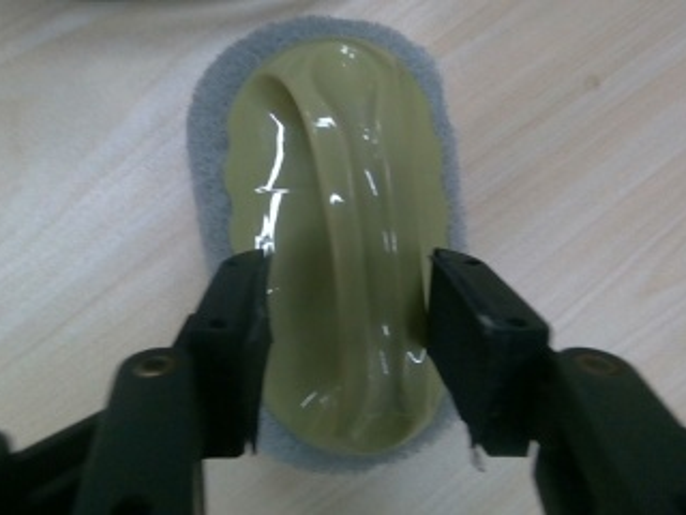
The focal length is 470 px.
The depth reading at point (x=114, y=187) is 0.143 m.
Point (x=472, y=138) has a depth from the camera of 0.170 m.
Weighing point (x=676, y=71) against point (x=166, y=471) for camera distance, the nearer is point (x=166, y=471).
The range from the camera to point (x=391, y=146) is 0.098 m.
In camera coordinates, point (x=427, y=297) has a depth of 0.106 m.
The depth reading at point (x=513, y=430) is 0.079 m.
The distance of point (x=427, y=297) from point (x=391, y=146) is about 0.034 m.
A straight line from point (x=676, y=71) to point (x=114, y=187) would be 0.208 m long.
